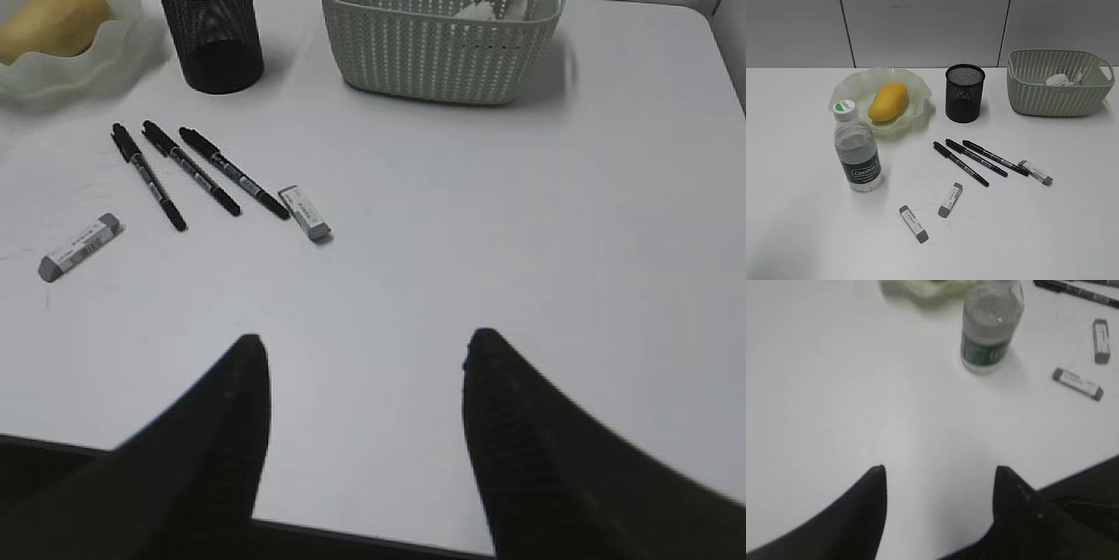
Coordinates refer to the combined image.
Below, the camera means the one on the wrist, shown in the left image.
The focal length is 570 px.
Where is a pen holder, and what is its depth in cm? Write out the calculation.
Position in the image: (212, 40)
Edges: (176, 50), (258, 35)
Size in the image = √((258 - 176)² + (50 - 35)²) = 83 px
Actual size ≈ 7.0 cm
Distance from the camera = focal length × actual size / size in the image = 570 × 7.0 / 83 = 48.1 cm
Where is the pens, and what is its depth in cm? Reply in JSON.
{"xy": [193, 174], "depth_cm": 44.5}
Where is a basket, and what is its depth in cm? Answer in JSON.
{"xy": [437, 48], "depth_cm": 45.5}
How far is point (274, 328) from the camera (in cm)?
37.1
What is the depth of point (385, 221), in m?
0.426
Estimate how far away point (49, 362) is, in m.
0.357
